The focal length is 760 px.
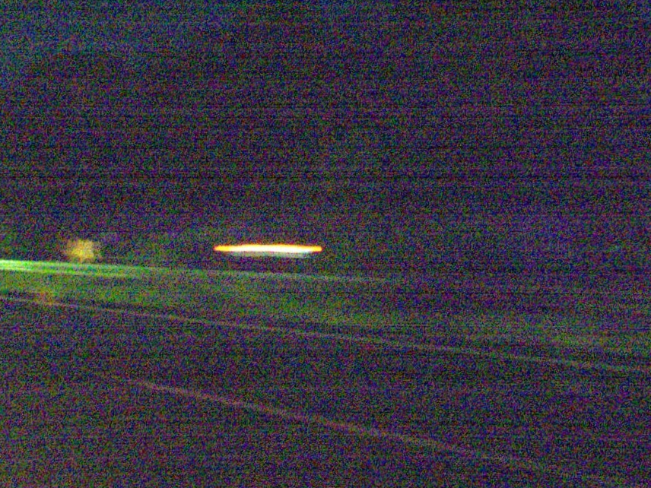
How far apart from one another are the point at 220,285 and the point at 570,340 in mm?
7282

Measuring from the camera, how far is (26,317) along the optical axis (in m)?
13.4

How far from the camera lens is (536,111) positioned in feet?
118

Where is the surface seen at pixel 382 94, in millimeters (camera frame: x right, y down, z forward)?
(3089, -7969, 41557)

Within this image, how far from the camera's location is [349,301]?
1257 centimetres

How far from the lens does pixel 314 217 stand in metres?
44.6

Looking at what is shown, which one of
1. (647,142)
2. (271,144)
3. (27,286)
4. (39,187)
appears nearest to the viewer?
(27,286)

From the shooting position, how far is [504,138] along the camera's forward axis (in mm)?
36811

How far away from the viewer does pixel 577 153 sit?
34.6 meters

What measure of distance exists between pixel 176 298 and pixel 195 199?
36872 millimetres

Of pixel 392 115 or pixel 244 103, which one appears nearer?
pixel 392 115

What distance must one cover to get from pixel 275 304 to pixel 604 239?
22592 mm

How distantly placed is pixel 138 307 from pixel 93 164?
4612 centimetres

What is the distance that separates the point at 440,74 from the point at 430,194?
20.7 feet

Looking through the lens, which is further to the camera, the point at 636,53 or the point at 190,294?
the point at 636,53

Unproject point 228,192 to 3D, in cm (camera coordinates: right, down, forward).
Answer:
(-638, -329, 4954)

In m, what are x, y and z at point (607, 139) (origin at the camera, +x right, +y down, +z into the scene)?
(12.29, -4.48, 33.56)

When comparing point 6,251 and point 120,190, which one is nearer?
point 6,251

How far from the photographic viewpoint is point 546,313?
11.3 meters

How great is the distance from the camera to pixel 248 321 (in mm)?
12705

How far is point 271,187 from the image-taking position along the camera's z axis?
46.4m

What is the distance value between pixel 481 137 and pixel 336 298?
86.1 ft

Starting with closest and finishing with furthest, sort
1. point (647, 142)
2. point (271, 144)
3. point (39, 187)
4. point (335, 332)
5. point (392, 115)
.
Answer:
point (335, 332), point (647, 142), point (392, 115), point (271, 144), point (39, 187)
